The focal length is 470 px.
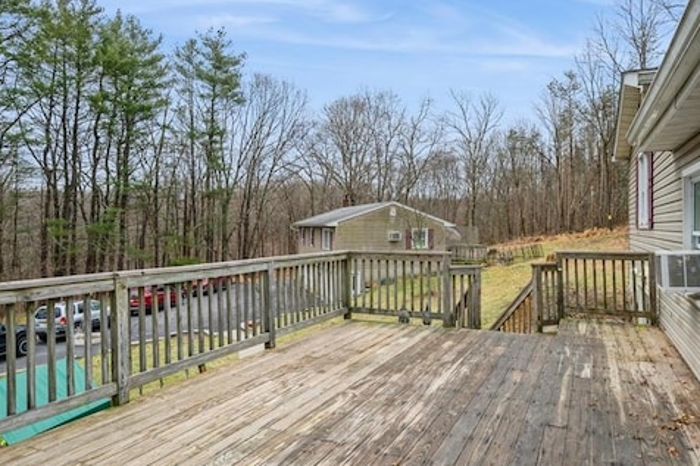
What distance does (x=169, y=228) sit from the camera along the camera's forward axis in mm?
22614

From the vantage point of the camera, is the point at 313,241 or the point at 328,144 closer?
the point at 313,241

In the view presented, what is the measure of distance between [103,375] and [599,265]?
12.2 metres

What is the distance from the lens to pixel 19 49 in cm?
1619

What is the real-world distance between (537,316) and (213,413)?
14.8 ft

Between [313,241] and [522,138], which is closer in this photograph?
[313,241]

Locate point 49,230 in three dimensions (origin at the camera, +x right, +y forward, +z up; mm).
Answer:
(-10585, 17816, 81)

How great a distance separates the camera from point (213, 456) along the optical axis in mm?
2629

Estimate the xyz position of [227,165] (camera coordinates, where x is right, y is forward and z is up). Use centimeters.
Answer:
(-579, 2331, 322)

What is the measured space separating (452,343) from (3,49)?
1733 cm

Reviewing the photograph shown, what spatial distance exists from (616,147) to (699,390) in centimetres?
732

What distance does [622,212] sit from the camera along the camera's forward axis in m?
23.0

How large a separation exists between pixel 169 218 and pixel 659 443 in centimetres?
2252

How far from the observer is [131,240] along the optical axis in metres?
21.0

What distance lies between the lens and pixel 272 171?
26611 millimetres

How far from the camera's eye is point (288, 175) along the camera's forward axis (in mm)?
27523

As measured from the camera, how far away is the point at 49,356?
296 centimetres

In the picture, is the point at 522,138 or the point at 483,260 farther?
the point at 522,138

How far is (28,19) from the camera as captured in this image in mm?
16235

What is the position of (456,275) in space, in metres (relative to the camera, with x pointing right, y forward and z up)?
(1.40, 6.01, -0.56)

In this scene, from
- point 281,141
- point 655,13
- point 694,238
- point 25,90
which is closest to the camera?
point 694,238

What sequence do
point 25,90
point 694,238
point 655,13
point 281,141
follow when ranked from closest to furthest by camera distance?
point 694,238 < point 25,90 < point 655,13 < point 281,141

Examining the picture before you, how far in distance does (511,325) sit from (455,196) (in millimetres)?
24262
